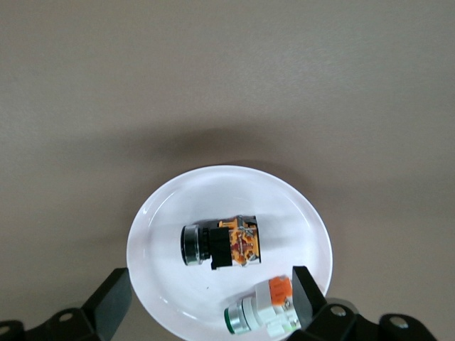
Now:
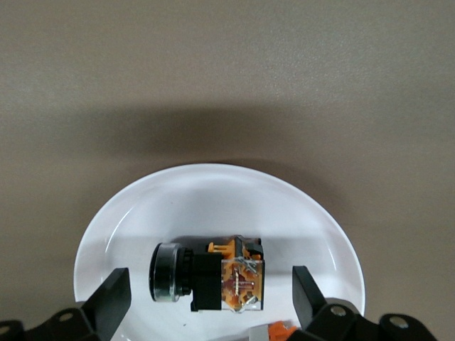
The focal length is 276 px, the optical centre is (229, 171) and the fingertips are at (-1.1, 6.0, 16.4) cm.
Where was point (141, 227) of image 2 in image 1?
[170, 217]
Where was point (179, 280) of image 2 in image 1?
[201, 248]
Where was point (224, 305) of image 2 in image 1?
[234, 262]
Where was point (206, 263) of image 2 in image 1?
[218, 234]
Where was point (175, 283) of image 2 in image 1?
[199, 251]
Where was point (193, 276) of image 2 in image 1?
[211, 243]
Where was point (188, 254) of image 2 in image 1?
[205, 230]
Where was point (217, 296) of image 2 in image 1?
[229, 256]
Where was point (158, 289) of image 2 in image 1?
[188, 256]
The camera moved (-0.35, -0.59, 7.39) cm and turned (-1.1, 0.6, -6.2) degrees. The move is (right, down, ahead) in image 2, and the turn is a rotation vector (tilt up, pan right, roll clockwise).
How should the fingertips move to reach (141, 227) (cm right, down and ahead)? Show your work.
In image 1: (170, 217)
Lens distortion: small
With the camera's turn undone = (170, 217) rotated by (1.1, -0.6, 6.2) degrees = (163, 205)
Parallax in x = 163 − 141 = 22 px
Pixels from centre = 163 − 229 = -66 px
Depth = (focal length × move right − pixels from centre × move ahead) ÷ parallax = (276 × (-0.35) − (-66) × 7.39) ÷ 22 = (-96.6 − (-487.74)) ÷ 22 = 391.14 ÷ 22 = 17.8 cm
Right of the camera = (x − centre x) × depth ÷ focal length = (141 − 229) × 17.8 ÷ 276 = -5.7 cm
Down from the camera = (y − centre y) × depth ÷ focal length = (227 − 171) × 17.8 ÷ 276 = 3.6 cm
From the fingertips = (right, down, depth) − fingertips = (-5.7, 3.6, 17.8) − (-1.1, 6.0, 16.4) = (-4.6, -2.4, 1.4) cm
Between the fingers? no
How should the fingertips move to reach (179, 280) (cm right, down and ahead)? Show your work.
In image 1: (201, 248)
Lens distortion: small
With the camera's turn undone = (201, 248) rotated by (1.1, -0.6, 6.2) degrees = (190, 239)
Parallax in y = 239 − 280 = -41 px
Pixels from centre = 239 − 171 = 68 px
Depth = (focal length × move down − pixels from centre × move ahead) ÷ parallax = (276 × (-0.59) − 68 × 7.39) ÷ (-41) = (-162.84 − 502.52) ÷ (-41) = -665.36 ÷ (-41) = 16.2 cm
Right of the camera = (x − centre x) × depth ÷ focal length = (179 − 229) × 16.2 ÷ 276 = -2.9 cm
Down from the camera = (y − centre y) × depth ÷ focal length = (280 − 171) × 16.2 ÷ 276 = 6.4 cm
From the fingertips = (right, down, depth) − fingertips = (-2.9, 6.4, 16.2) − (-1.1, 6.0, 16.4) = (-1.8, 0.4, -0.2) cm
Between the fingers? yes
